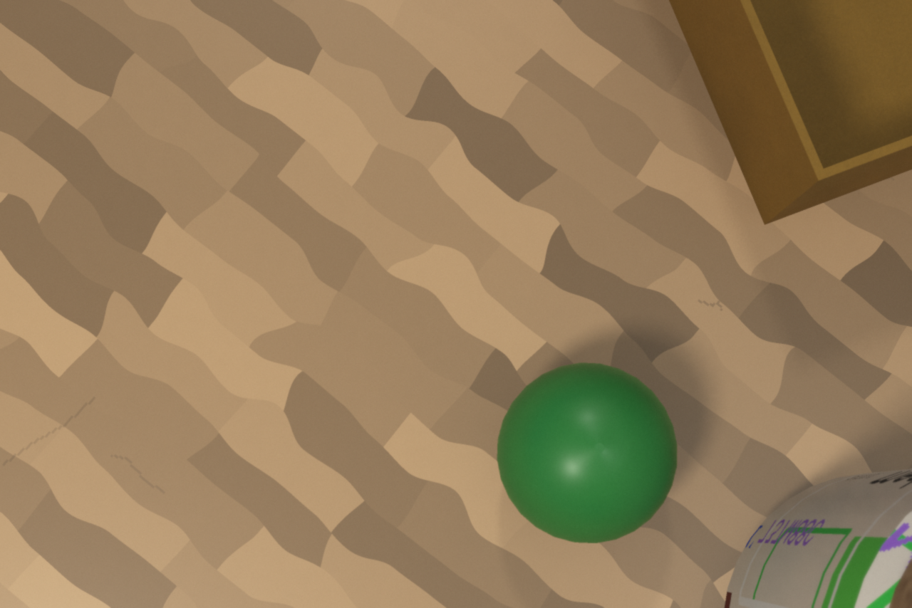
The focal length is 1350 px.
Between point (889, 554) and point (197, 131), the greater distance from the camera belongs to point (197, 131).
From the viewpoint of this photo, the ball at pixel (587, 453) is 28 centimeters away.
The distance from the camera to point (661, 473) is 29 centimeters.
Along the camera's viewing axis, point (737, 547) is 32 centimeters out.
